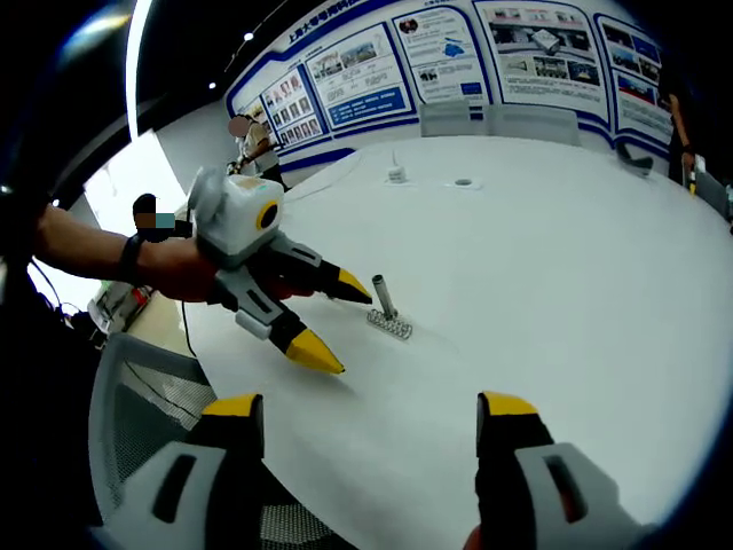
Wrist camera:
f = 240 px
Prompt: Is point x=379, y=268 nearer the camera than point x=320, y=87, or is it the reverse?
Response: Point x=379, y=268.

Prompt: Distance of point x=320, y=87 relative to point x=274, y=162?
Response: Approx. 1.15 m.

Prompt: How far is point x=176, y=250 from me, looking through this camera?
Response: Approx. 0.17 m.

